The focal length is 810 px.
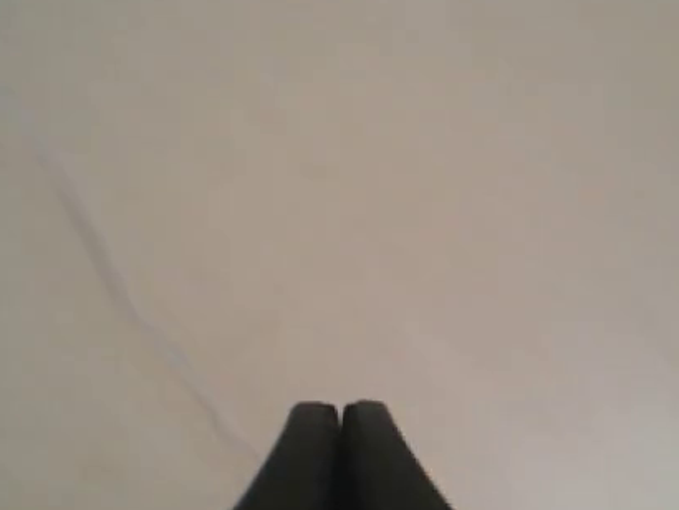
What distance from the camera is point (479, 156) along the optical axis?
25.7cm

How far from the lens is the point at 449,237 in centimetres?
26.1

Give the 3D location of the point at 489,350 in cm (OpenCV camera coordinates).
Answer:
(5.0, 3.2, 27.3)

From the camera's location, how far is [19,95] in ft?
0.735

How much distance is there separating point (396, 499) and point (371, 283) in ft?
0.560

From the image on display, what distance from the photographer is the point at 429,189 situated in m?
0.256

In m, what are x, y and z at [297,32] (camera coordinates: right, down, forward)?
(-0.012, -0.065, 0.237)

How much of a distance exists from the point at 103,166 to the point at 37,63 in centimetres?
3.3

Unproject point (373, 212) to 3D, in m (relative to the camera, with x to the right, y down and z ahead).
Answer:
(0.011, -0.013, 0.254)

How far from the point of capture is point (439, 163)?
255mm

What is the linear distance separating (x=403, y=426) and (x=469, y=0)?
0.138 m

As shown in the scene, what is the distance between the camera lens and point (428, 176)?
0.255 meters

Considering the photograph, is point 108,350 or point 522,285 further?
point 522,285

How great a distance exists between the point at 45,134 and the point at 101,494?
0.113 m

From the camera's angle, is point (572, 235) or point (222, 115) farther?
point (572, 235)

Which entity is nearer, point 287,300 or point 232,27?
point 232,27

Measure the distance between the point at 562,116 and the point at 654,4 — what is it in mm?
46

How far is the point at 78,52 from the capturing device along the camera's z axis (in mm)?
225

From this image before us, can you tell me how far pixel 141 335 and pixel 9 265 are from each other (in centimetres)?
4.3

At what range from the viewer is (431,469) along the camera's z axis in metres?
0.280

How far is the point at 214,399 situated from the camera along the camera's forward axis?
0.257 meters
